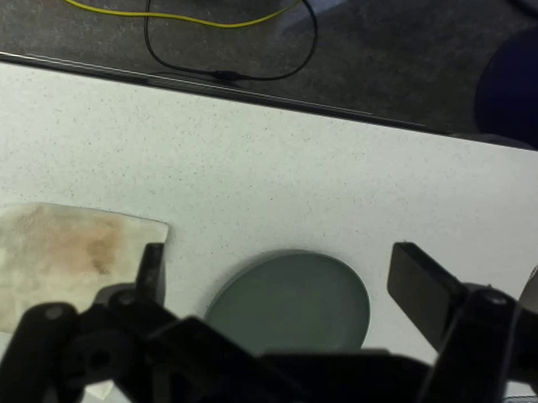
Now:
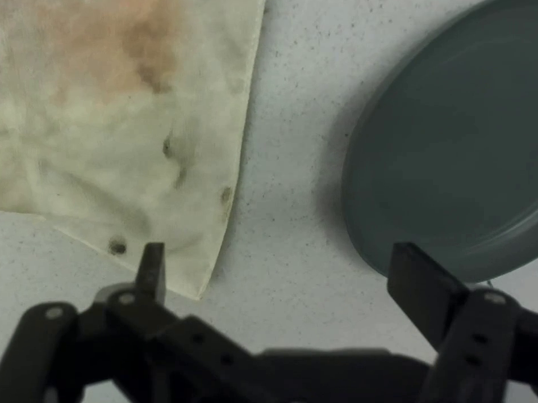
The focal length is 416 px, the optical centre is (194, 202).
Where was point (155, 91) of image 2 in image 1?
[100, 272]
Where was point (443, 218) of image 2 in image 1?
hidden
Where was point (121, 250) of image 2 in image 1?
hidden
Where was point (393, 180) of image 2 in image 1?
[233, 334]
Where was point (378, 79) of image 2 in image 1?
[225, 279]
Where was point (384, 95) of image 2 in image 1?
[227, 289]
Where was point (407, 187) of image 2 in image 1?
[241, 339]
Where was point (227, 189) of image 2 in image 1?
hidden
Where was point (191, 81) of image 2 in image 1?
[121, 270]
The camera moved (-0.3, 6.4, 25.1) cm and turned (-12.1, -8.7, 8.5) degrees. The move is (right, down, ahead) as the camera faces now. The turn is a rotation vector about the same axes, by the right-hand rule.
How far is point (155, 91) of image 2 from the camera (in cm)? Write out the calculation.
In image 1: (100, 272)
Lens distortion: small
Corrected for the turn = (100, 272) rotated by (12.1, 8.7, -8.5) degrees = (170, 191)
Parallax in y = 191 - 91 = 100 px
Pixels from centre = 191 - 202 = -11 px
Depth = (focal length * move down - pixels from centre * move ahead) / parallax = (416 * 6.4 - (-11) * 25.1) / 100 = (2662.4 - (-276.1)) / 100 = 2938.5 / 100 = 29.4 cm
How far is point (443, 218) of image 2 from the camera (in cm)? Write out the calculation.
In image 1: hidden, so can't triangulate
Depth ≈ 38.2 cm
